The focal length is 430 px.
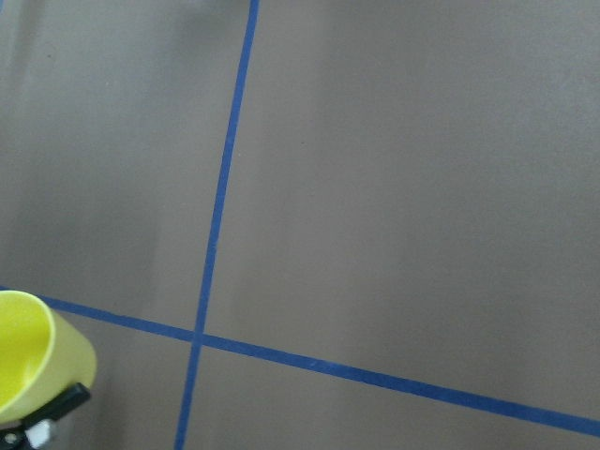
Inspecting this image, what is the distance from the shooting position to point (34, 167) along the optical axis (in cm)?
50.1

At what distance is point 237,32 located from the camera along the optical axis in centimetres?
43.7

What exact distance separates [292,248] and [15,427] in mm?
236

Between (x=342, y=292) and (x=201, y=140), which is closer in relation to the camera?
(x=342, y=292)

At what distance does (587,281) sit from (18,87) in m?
0.636

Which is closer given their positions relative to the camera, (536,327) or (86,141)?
(536,327)

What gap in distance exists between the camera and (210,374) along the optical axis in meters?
0.378

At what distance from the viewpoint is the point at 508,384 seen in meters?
0.301

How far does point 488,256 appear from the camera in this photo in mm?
321

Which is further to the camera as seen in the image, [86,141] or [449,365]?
[86,141]

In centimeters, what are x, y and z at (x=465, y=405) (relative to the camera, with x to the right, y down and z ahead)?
(11.8, 13.0, 30.8)

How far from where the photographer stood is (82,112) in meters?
0.491

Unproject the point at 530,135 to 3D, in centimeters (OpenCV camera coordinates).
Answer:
(17.4, -6.6, 32.6)

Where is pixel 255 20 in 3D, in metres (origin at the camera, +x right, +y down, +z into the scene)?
(-0.045, -0.203, 0.432)

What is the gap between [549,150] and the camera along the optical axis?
32.0 cm

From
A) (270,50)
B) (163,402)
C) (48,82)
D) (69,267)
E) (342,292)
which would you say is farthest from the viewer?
(48,82)

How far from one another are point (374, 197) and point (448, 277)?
0.086 m

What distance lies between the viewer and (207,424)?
1.217 ft

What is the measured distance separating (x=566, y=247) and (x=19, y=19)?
0.675 m

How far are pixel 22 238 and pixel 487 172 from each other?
48.7cm

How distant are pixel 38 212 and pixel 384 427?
426 millimetres

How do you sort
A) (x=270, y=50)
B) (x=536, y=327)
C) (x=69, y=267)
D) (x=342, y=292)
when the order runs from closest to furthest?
1. (x=536, y=327)
2. (x=342, y=292)
3. (x=270, y=50)
4. (x=69, y=267)

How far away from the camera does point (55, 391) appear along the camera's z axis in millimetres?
300
